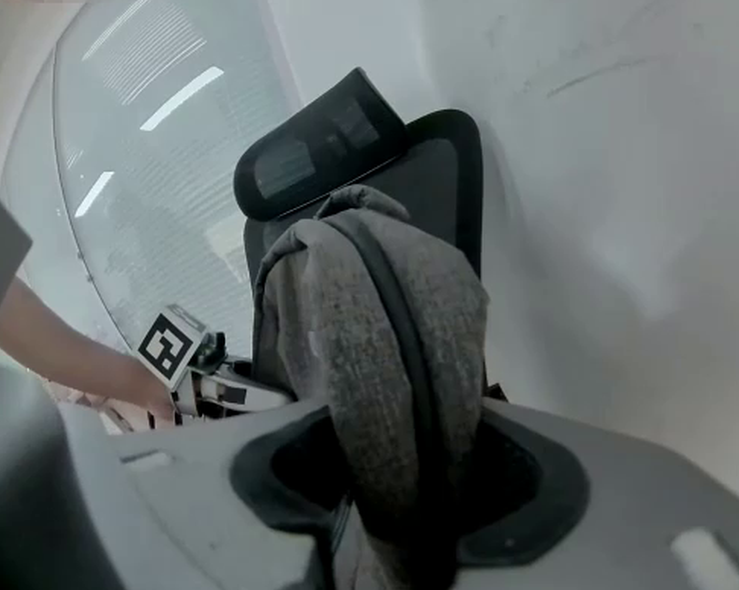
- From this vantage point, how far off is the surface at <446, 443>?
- 7.6 cm
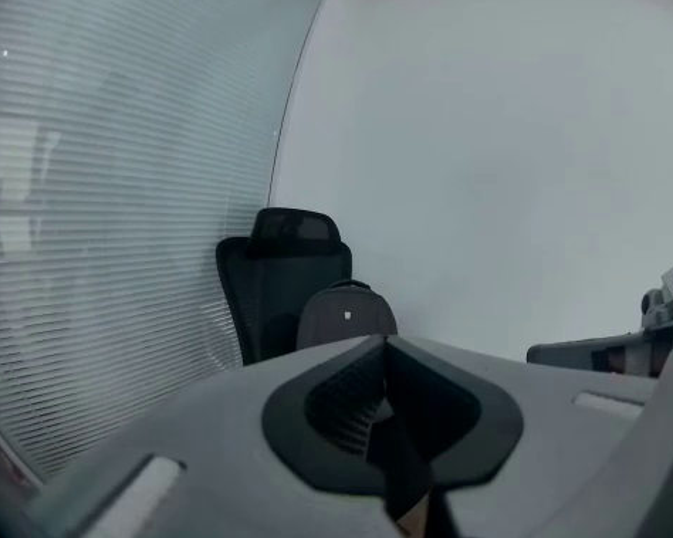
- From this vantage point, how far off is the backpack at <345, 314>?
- 74.7 cm
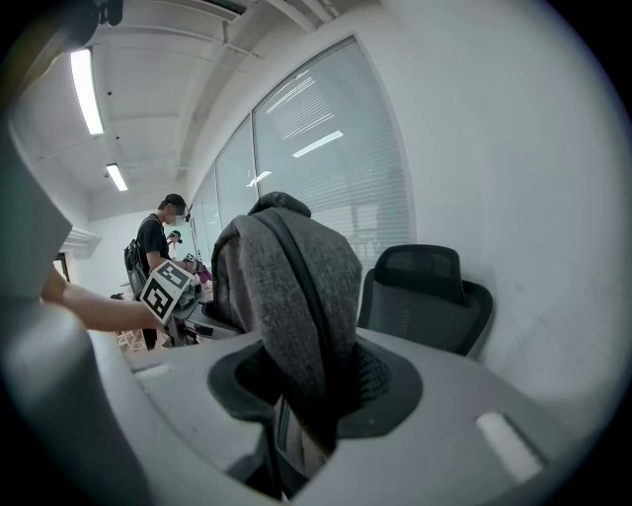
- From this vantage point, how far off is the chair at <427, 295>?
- 46.4 cm
